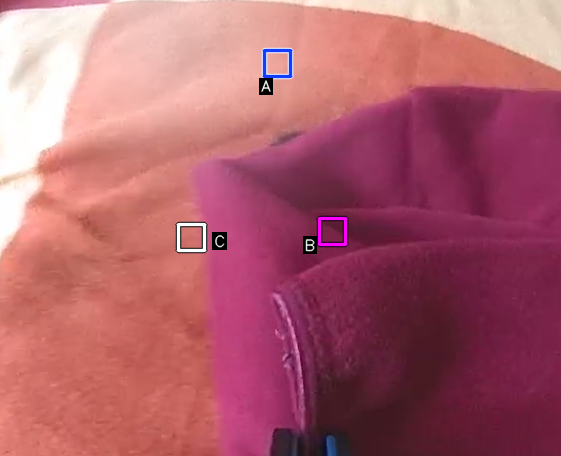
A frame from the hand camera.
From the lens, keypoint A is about 0.196 metres away.
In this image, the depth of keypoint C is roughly 0.187 metres.
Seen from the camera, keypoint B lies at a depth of 0.153 metres.
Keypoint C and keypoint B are 0.062 metres apart.
